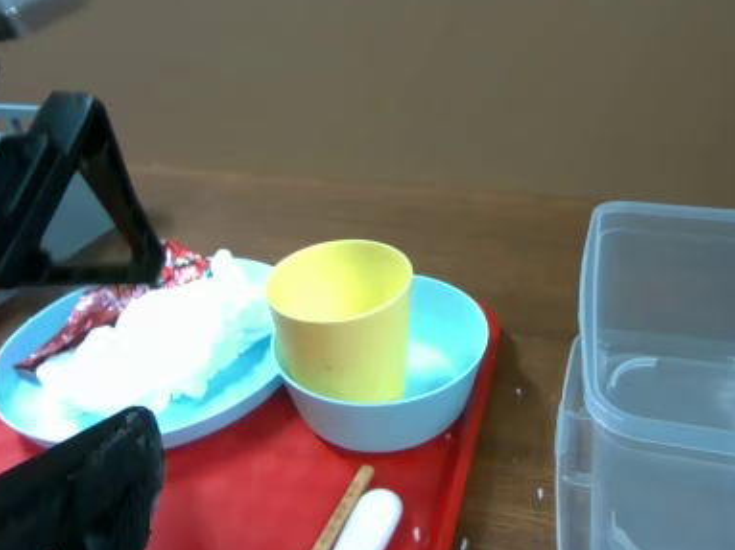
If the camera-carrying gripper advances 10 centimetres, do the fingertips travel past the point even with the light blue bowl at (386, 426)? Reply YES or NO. NO
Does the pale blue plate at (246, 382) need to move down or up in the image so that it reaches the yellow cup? Up
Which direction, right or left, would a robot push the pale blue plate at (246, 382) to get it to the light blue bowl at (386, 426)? Right
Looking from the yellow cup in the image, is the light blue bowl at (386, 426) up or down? Down
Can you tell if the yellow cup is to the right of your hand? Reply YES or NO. NO
